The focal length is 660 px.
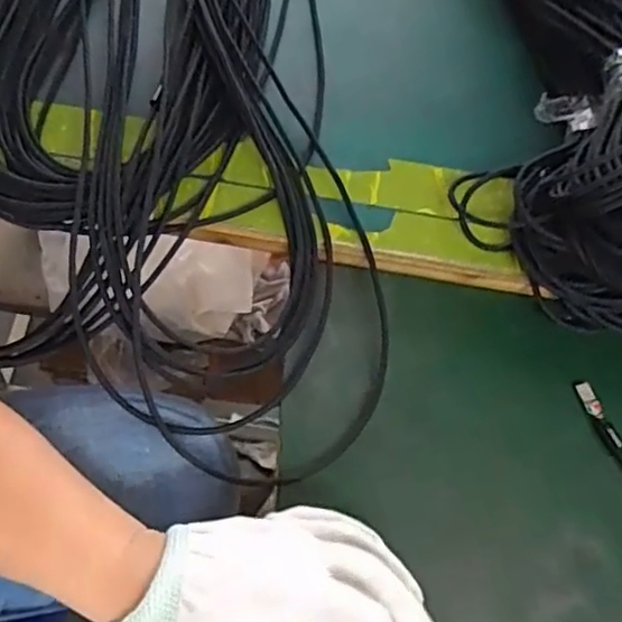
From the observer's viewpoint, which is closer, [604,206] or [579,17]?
[604,206]

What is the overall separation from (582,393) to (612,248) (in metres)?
0.093

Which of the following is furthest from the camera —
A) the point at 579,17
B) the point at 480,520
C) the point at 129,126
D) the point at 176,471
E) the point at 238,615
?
the point at 579,17

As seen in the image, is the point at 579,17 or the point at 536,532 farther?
the point at 579,17

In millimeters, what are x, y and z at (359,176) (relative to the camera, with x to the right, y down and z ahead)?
(31, -96, 480)

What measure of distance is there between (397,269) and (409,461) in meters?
0.127

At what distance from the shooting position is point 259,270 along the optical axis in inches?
30.70

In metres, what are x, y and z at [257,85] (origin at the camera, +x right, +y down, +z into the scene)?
(-0.043, -0.170, 0.495)

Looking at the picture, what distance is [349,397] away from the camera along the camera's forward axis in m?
0.415

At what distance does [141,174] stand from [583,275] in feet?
0.948

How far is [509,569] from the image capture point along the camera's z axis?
0.397 meters

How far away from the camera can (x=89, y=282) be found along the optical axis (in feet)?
1.294

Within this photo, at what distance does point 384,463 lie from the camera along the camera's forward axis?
0.407 m

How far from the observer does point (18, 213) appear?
1.288ft

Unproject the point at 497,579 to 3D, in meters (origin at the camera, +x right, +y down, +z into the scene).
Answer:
(0.099, 0.147, 0.392)

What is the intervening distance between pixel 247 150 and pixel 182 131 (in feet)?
0.158

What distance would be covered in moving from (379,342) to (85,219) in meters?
0.204

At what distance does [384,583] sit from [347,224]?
0.228m

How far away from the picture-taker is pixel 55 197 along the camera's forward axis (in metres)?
0.399

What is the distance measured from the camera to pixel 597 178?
0.421 metres

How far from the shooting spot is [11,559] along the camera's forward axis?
1.006 ft

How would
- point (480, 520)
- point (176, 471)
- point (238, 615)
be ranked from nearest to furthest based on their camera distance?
point (238, 615)
point (176, 471)
point (480, 520)

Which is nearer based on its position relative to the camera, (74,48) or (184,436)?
(184,436)
